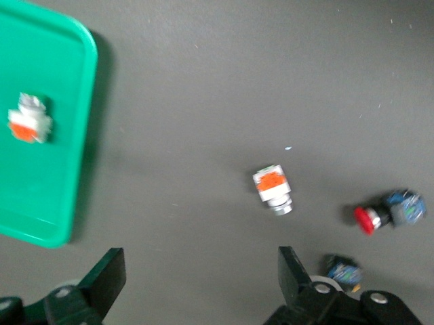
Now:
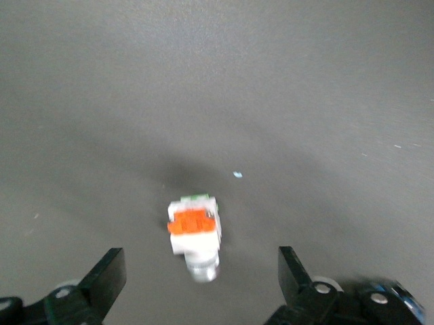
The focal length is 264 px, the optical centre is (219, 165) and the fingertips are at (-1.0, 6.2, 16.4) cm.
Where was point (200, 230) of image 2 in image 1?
[275, 184]
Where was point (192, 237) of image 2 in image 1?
[272, 189]
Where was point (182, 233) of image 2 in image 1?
[266, 188]
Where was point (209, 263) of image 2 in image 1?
[285, 202]
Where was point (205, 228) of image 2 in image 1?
[278, 182]
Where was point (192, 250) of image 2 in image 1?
[274, 196]
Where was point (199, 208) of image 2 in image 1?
[272, 171]
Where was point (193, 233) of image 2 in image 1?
[272, 186]
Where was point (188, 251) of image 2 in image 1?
[271, 197]
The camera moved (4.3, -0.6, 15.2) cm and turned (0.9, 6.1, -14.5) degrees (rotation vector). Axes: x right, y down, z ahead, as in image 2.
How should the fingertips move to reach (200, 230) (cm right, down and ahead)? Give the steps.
Match in image 1: (275, 184)
Lens distortion: small
With the camera's turn undone = (275, 184) rotated by (-0.9, -6.1, 14.5) degrees = (240, 198)
Shift in x = 240 - 200 = 40 px
Pixels from centre = 240 - 219 = 21 px
Depth = (focal length · move right - pixels from centre · move ahead) / shift = (264 · 4.3 - 21 · 15.2) / 40 = (1135.2 - 319.2) / 40 = 816 / 40 = 20.4 cm
Right of the camera = (x - centre x) · depth / focal length = (200 - 219) · 20.4 / 264 = -1.5 cm
Down from the camera = (y - centre y) · depth / focal length = (230 - 165) · 20.4 / 264 = 5.0 cm
Offset = (right, down, depth) - fingertips = (-1.5, 5.0, 20.4) - (-1.0, 6.2, 16.4) = (-0.5, -1.2, 4.0) cm
If I closed now, would that point be between the fingertips? no
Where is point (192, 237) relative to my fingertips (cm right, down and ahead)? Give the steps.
Match in image 1: (272, 189)
Lens distortion: small
With the camera's turn undone = (272, 189) rotated by (-0.9, -6.1, 14.5) degrees = (236, 202)
Shift in x = 236 - 192 = 44 px
Pixels from centre = 236 - 219 = 17 px
Depth = (focal length · move right - pixels from centre · move ahead) / shift = (264 · 4.3 - 17 · 15.2) / 44 = (1135.2 - 258.4) / 44 = 876.8 / 44 = 19.9 cm
Right of the camera = (x - centre x) · depth / focal length = (192 - 219) · 19.9 / 264 = -2.0 cm
Down from the camera = (y - centre y) · depth / focal length = (237 - 165) · 19.9 / 264 = 5.4 cm
Offset = (right, down, depth) - fingertips = (-2.0, 5.4, 19.9) - (-1.0, 6.2, 16.4) = (-1.0, -0.8, 3.5) cm
If I closed now, would that point be between the fingertips? no
